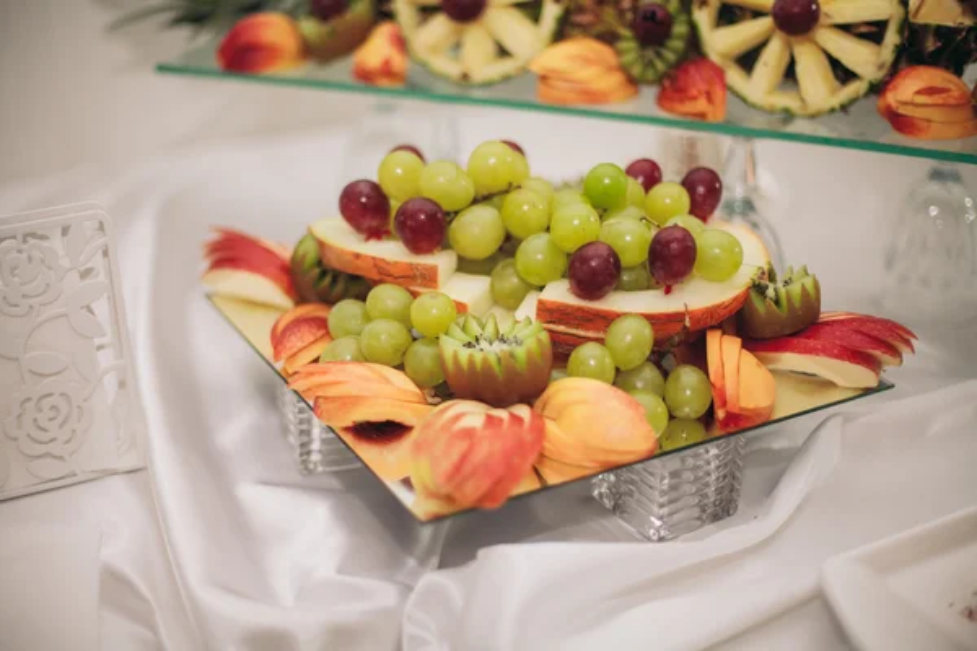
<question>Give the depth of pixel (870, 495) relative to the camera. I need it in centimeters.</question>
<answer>Somewhere near 70.7 cm.</answer>
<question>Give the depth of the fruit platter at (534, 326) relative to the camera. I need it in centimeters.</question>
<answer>Somewhere near 67.4 cm.</answer>
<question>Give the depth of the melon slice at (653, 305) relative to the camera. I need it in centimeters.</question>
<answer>Somewhere near 69.8 cm.</answer>
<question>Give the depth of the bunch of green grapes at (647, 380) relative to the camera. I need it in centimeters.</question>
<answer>Somewhere near 69.0 cm.</answer>
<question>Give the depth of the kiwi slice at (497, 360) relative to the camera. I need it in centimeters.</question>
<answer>Somewhere near 65.5 cm.</answer>
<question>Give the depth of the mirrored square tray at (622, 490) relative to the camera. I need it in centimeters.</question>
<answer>Somewhere near 70.6 cm.</answer>
